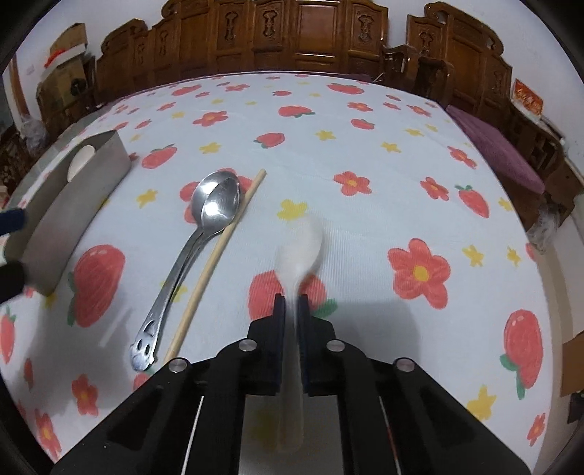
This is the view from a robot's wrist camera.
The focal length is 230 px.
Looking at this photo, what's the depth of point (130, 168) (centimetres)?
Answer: around 22.4 cm
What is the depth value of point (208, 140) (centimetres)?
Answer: around 24.4 cm
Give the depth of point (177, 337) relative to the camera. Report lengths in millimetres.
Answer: around 117 mm
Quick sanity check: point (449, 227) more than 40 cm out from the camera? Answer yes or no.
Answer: no
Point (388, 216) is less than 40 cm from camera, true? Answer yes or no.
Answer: yes
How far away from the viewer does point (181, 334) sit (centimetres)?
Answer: around 11.9 cm
